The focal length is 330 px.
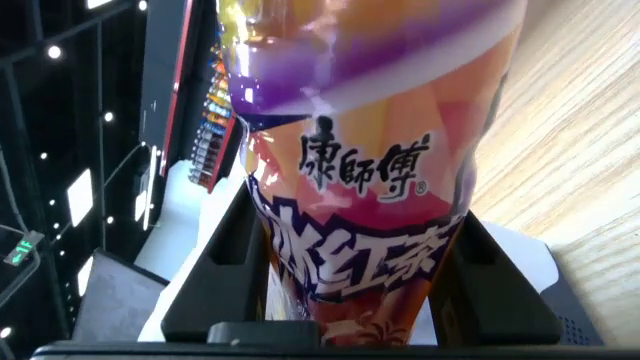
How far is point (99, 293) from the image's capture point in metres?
0.654

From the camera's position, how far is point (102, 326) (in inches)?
27.54
